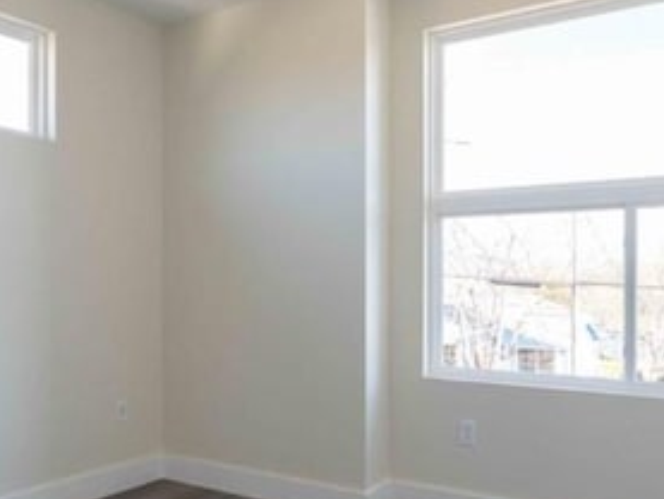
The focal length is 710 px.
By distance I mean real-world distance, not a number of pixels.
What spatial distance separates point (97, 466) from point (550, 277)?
2544 mm

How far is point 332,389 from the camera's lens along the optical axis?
3766 mm

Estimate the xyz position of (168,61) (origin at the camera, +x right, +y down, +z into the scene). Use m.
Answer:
(-1.02, -1.16, 4.35)

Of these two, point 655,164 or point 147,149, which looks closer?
point 655,164

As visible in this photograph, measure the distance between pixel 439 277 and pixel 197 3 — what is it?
6.69 ft

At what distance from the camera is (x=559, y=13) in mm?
3745

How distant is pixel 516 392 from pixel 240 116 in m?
2.05

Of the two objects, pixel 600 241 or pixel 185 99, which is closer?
pixel 600 241

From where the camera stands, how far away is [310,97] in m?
3.89

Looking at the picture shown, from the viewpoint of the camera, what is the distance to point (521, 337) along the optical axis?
377 centimetres

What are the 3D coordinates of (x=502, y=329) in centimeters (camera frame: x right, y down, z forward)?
(81, 41, 383)

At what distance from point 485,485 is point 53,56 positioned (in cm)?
309

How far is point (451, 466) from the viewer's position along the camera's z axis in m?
3.79

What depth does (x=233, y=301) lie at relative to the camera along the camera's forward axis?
4062 millimetres

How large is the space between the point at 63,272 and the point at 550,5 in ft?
8.93

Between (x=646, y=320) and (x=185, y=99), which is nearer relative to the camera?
(x=646, y=320)

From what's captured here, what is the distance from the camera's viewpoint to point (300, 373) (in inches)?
152

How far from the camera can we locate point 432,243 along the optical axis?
396 centimetres

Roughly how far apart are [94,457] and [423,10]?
2962 mm

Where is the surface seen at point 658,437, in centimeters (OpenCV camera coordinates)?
(135, 82, 339)

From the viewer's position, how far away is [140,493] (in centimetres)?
387
